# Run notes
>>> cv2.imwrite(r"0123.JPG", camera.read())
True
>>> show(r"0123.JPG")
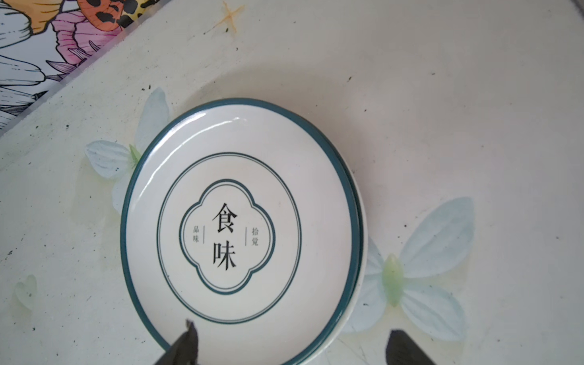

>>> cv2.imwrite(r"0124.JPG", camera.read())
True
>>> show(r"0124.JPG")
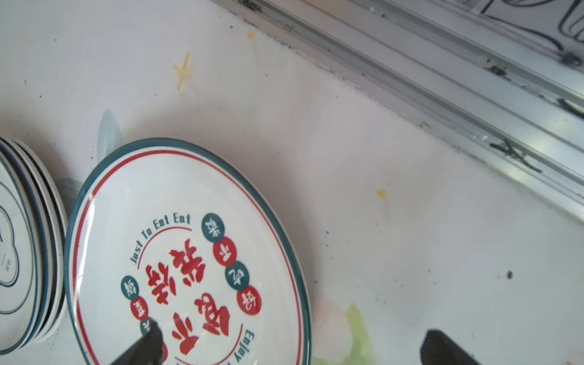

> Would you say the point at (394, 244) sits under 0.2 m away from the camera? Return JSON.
{"result": true}
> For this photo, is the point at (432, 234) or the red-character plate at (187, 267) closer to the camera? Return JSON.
{"result": "point at (432, 234)"}
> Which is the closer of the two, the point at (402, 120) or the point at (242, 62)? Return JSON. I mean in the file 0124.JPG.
{"result": "point at (402, 120)"}
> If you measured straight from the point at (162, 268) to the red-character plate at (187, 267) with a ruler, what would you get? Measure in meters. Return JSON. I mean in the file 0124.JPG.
{"result_m": 0.023}
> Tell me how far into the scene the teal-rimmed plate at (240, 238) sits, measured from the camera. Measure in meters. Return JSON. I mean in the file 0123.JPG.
{"result_m": 0.193}
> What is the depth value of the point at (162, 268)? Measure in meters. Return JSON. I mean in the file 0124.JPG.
{"result_m": 0.192}
